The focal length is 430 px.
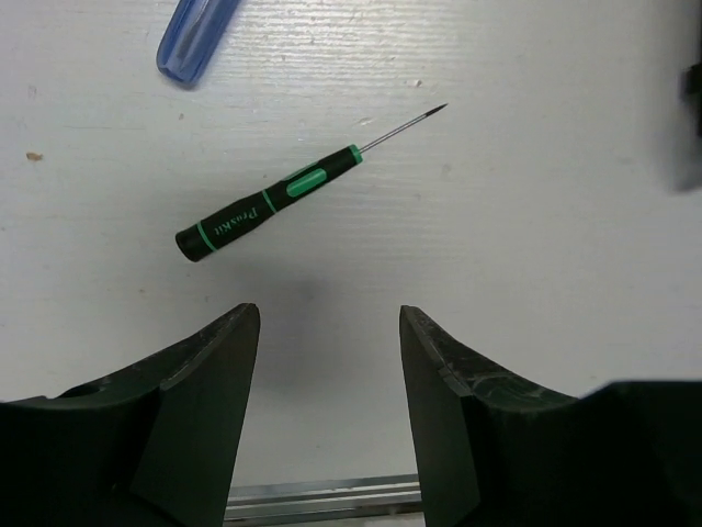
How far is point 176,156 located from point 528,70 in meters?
0.179

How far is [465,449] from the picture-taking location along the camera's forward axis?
70mm

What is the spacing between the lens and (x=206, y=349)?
101 millimetres

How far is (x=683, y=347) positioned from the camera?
0.284m

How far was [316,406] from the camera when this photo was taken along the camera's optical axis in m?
0.264

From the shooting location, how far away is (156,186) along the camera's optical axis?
8.29 inches

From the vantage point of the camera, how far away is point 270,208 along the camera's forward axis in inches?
8.16

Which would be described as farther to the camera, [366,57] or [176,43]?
[366,57]

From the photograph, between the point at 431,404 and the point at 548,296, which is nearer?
the point at 431,404

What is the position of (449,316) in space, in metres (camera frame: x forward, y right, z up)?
(0.255, 0.063, -0.029)

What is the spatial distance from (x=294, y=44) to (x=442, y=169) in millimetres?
95

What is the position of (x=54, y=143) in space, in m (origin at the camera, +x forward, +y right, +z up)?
(0.199, -0.135, 0.058)

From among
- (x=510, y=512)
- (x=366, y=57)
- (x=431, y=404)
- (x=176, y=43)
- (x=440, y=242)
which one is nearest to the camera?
(x=510, y=512)

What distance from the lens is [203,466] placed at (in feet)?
0.315

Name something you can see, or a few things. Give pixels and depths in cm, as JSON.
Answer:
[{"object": "worktop", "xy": [527, 220], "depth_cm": 24.0}]

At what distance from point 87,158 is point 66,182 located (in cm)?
1.6

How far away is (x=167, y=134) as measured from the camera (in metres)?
0.204

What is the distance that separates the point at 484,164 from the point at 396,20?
8.3 cm
